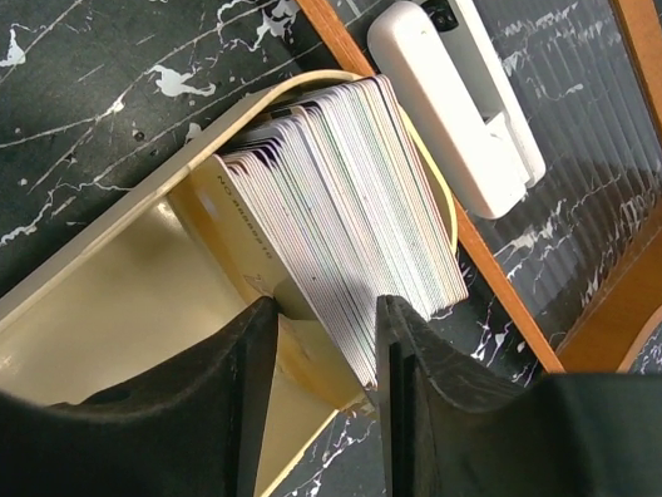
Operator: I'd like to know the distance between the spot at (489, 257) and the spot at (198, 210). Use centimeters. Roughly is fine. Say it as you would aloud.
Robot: Thirteen centimetres
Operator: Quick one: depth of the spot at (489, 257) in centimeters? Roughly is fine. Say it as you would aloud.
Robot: Twenty-three centimetres
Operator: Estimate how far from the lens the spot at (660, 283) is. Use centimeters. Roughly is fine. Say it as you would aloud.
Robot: Twenty-nine centimetres
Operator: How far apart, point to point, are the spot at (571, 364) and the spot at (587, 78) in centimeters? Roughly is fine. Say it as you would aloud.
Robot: Seventeen centimetres
